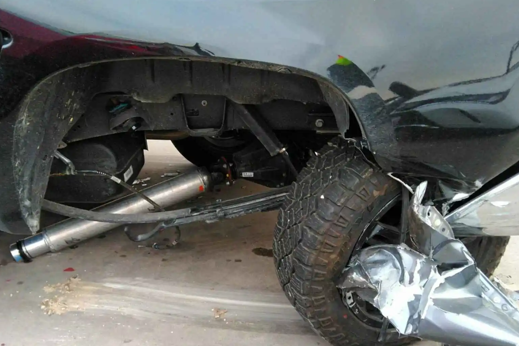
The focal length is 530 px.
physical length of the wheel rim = 0.46 m
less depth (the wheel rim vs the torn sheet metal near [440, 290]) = The torn sheet metal
